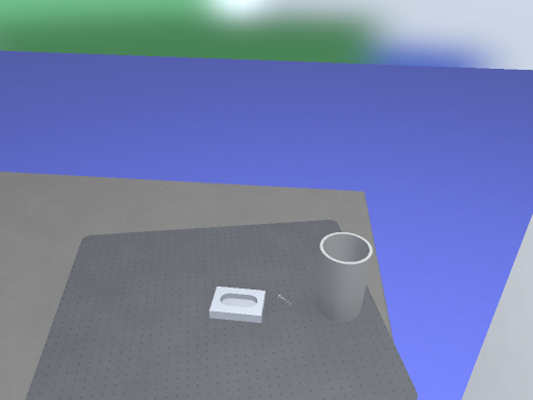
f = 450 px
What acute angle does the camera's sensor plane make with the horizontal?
58 deg

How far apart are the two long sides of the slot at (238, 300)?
2 centimetres

